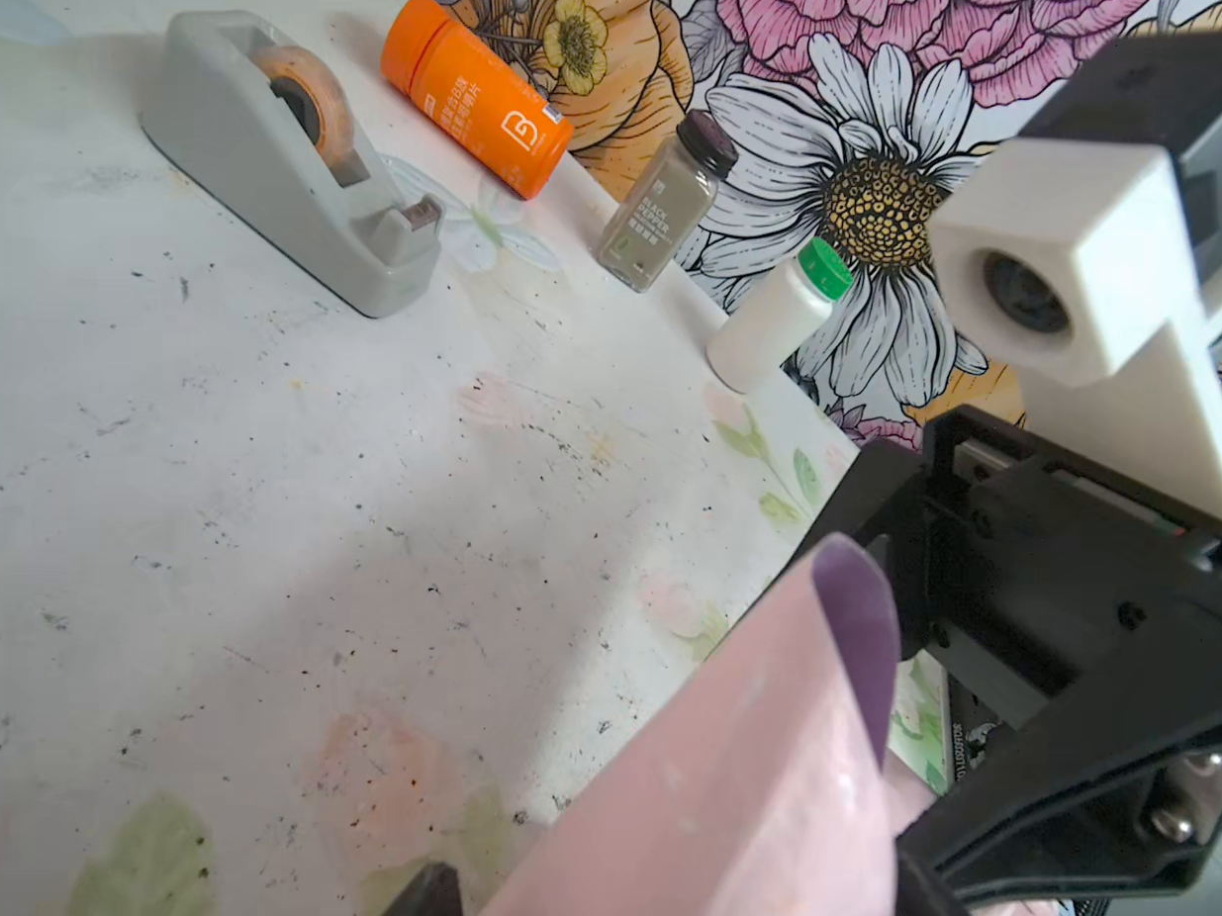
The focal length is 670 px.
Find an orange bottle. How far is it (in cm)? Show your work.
Position in the image: (466, 88)
Endpoints: (444, 129), (504, 61)
Apparent size = √((504 - 444)² + (129 - 61)²) = 91 px
Actual size ≈ 5.2 cm
Distance from the camera = focal length × actual size / apparent size = 670 × 5.2 / 91 = 38.3 cm
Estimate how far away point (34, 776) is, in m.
0.16
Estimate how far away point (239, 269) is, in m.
0.28
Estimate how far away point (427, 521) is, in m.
0.27
